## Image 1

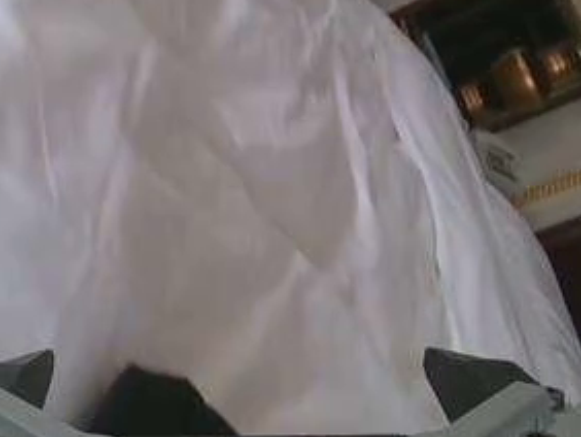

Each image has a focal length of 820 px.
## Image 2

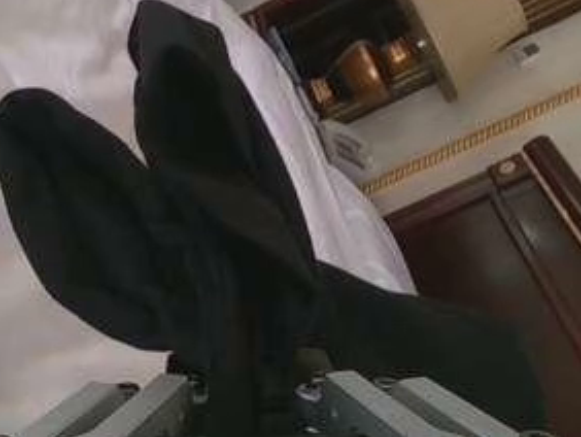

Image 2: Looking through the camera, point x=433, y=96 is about 2.824 m away.
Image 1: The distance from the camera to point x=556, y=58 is 2.626 m.
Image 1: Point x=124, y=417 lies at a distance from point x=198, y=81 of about 0.292 m.
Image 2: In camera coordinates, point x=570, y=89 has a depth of 2.567 m.
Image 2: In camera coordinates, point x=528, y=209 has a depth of 2.295 m.
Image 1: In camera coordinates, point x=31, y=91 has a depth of 0.343 m.
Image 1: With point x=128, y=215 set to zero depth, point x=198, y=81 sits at 0.179 m.
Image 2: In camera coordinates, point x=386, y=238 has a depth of 2.093 m.
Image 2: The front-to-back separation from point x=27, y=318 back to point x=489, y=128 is 2.167 m.
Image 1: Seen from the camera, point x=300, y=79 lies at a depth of 0.791 m.
